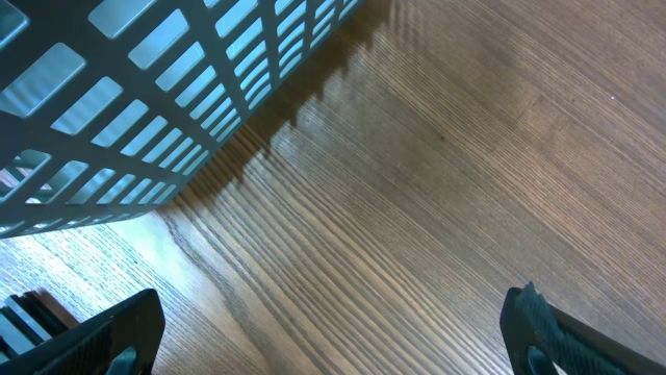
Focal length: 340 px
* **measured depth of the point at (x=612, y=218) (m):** 0.322
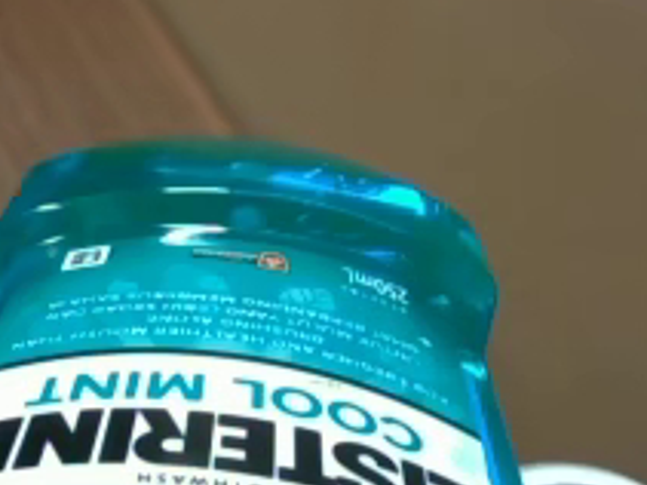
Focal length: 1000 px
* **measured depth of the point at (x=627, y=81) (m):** 0.264
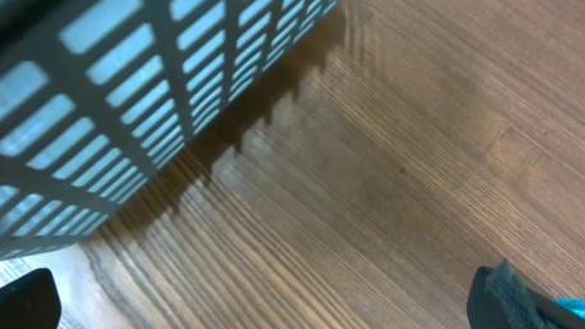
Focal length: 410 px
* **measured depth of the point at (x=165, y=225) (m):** 0.325
